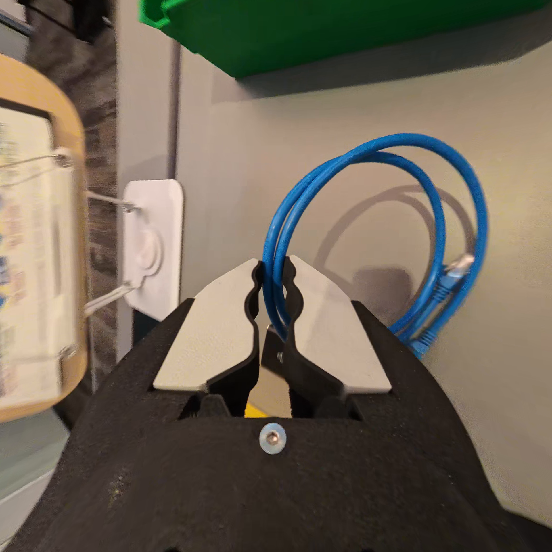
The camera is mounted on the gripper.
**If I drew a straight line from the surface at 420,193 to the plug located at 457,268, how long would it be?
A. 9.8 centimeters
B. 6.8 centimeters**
B

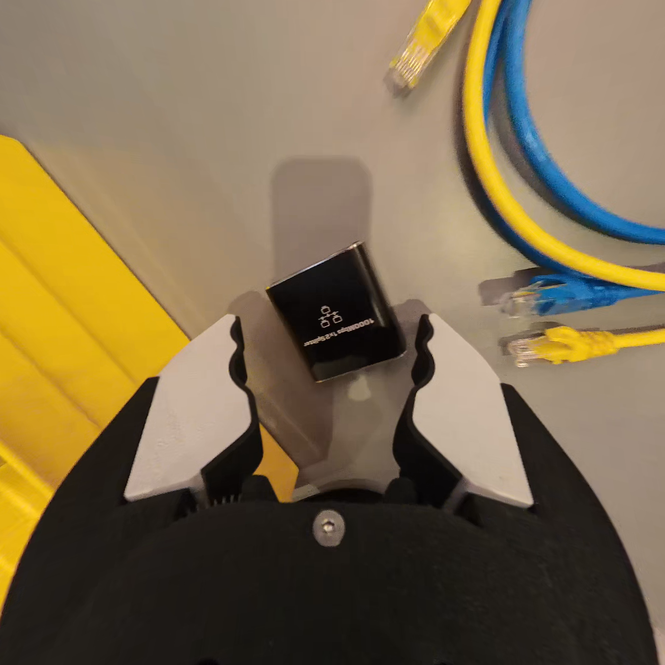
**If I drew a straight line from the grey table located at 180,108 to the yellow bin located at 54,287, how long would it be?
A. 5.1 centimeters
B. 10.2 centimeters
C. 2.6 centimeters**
B

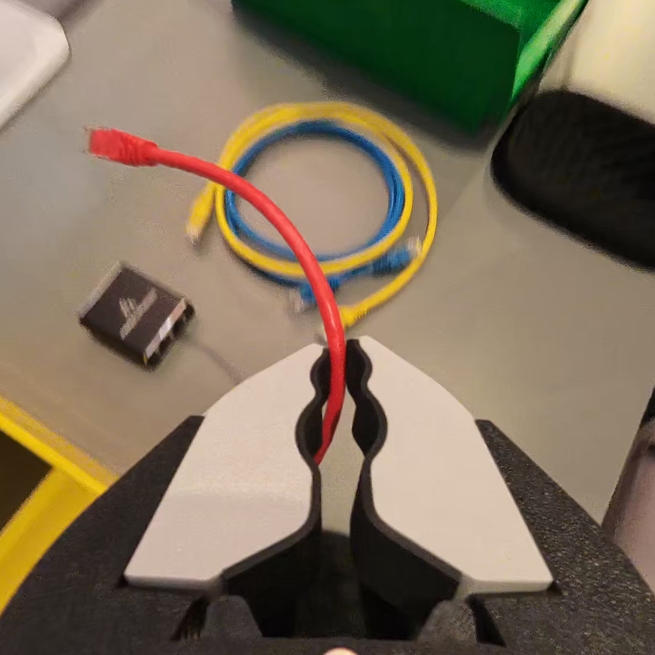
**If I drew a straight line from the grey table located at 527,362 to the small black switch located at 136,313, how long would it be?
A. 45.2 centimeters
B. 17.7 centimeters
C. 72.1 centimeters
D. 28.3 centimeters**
D

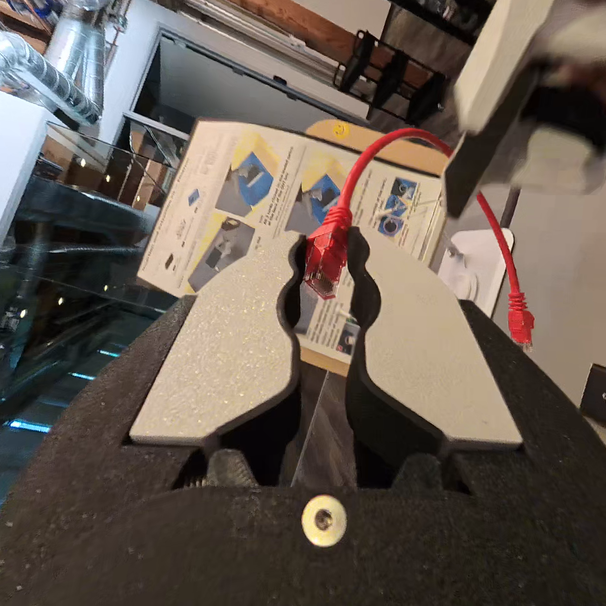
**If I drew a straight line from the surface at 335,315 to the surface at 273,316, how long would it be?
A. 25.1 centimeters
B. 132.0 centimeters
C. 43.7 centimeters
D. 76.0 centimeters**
C

